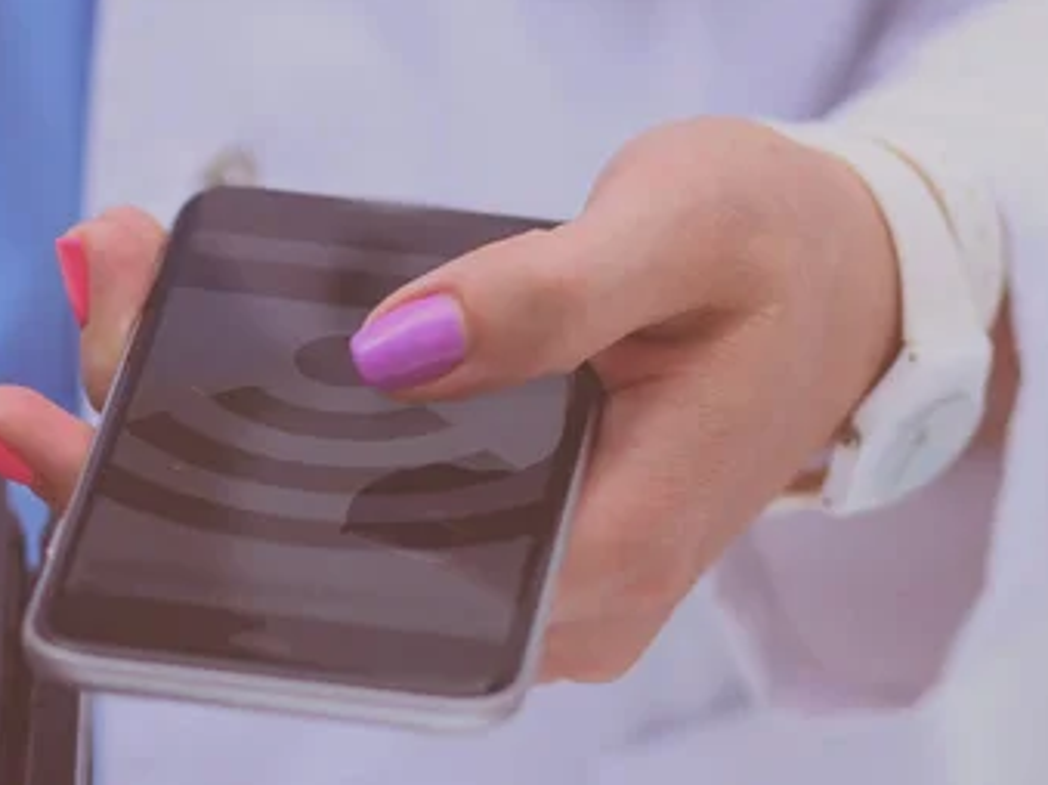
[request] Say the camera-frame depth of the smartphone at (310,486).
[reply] 487 mm.
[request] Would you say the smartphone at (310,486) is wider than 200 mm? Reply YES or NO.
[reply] NO.
